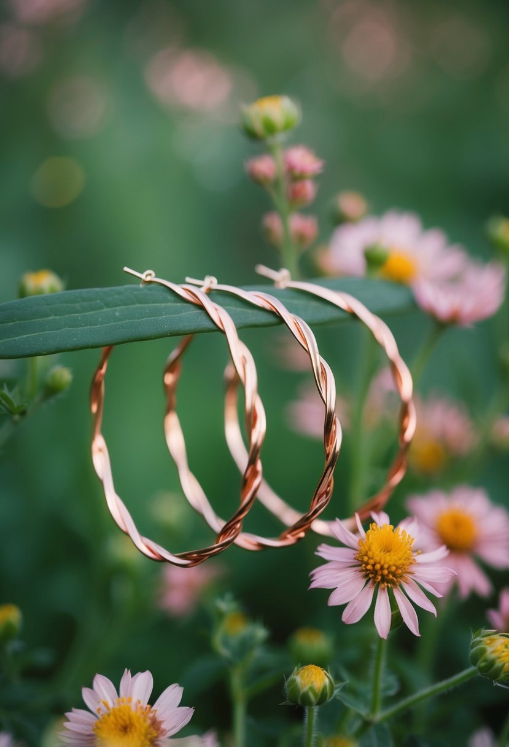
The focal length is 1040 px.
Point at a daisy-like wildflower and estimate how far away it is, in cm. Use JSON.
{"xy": [380, 571], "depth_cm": 17.1}
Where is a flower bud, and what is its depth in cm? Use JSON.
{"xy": [269, 117], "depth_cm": 22.9}
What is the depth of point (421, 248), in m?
0.274
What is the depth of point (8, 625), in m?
0.200
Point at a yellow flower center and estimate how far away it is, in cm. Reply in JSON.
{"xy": [386, 555], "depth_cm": 17.1}
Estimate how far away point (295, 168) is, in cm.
23.3
